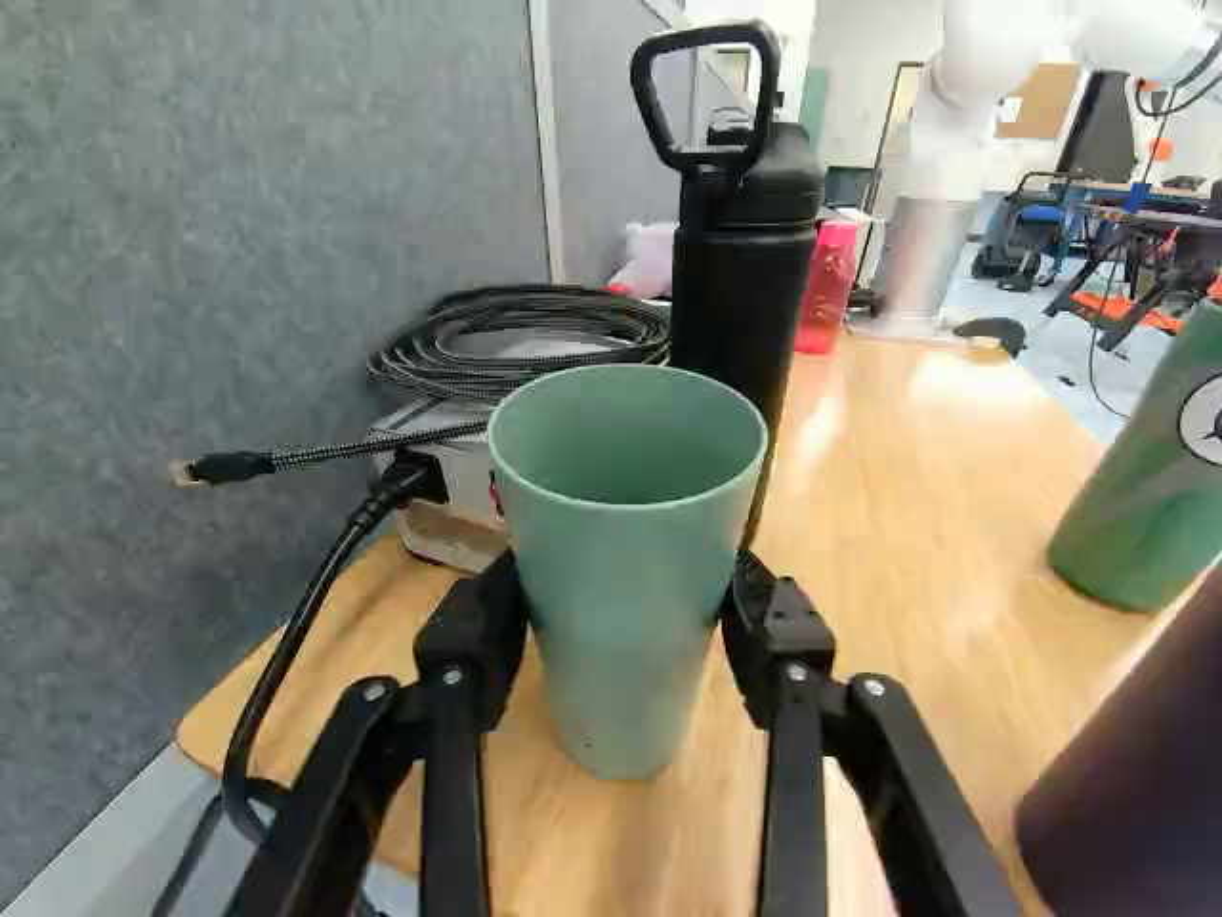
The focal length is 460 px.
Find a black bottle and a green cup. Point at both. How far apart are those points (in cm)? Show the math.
Black bottle: pixel (753, 186), depth ~ 20.0 cm
Green cup: pixel (625, 463), depth ~ 18.3 cm
Offset across the image ~ 13.4 cm
Depth offset = 20.0 - 18.3 = 1.7 cm
Total distance = sqrt(offset across the image**2 + depth offset**2) = sqrt(13.4**2 + 1.7**2) = 13.5 cm
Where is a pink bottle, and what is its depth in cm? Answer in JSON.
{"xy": [833, 266], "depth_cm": 62.3}
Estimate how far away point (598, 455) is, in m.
0.180
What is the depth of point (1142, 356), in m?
2.754
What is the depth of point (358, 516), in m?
0.232
